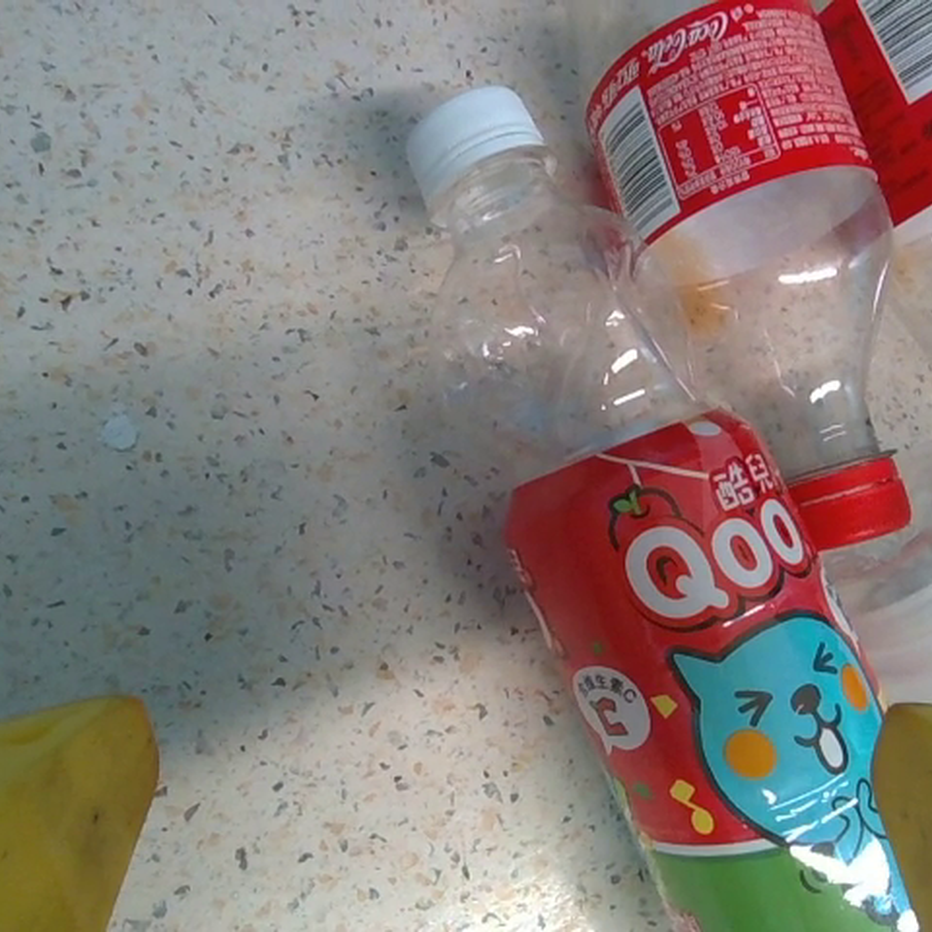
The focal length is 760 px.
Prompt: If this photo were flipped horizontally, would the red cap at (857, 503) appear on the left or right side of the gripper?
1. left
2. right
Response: 1.

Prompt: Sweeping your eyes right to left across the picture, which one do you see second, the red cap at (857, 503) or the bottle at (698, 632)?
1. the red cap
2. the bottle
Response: 2.

